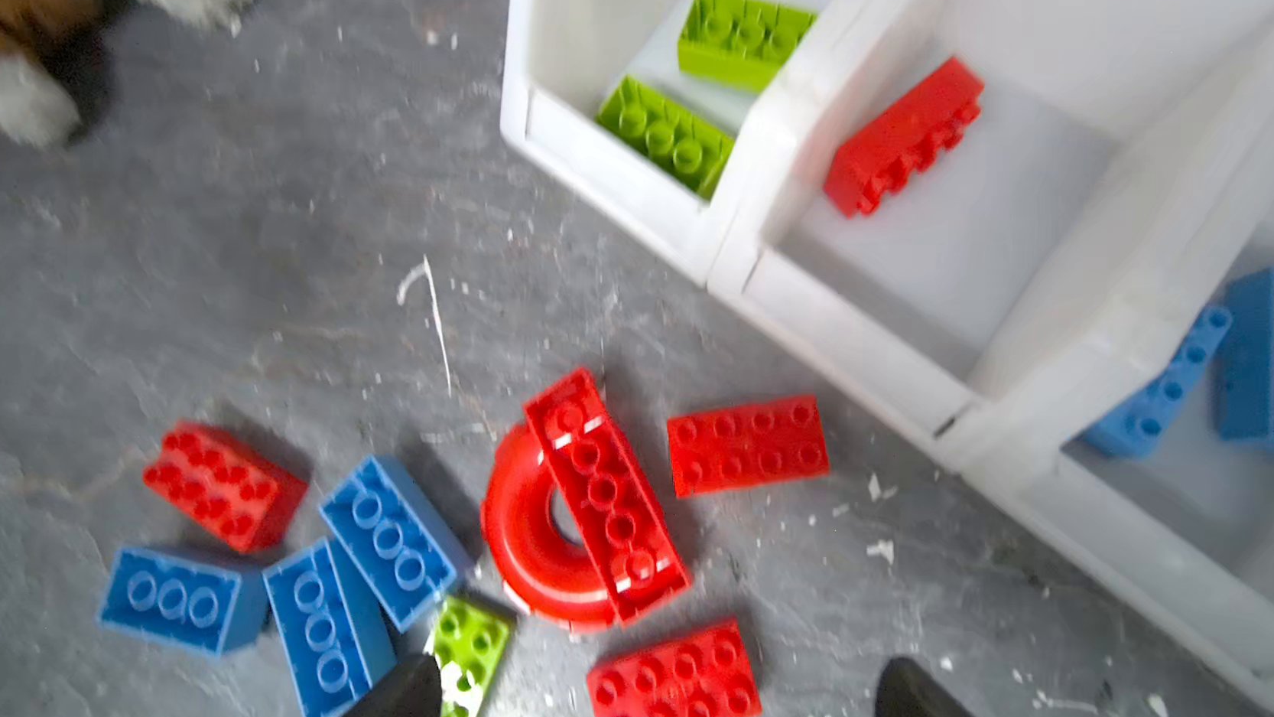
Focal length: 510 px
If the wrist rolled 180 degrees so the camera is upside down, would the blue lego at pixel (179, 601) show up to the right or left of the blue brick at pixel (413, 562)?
right

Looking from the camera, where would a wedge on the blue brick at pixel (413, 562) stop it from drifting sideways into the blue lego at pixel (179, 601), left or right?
left

